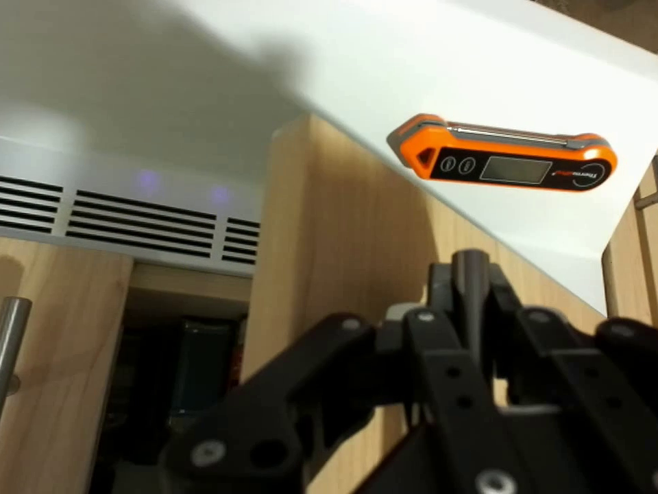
**Question:** To land on the folding orange thermometer at [451, 151], should the handle at [1, 362] move up or down on screen?
**Answer:** up

**Question:** is the handle at [1, 362] left or right of the folding orange thermometer at [451, 151] in this picture?
**Answer:** left

**Question:** Is the folding orange thermometer at [451, 151] less than 20 millimeters wide from edge to edge?
**Answer:** No

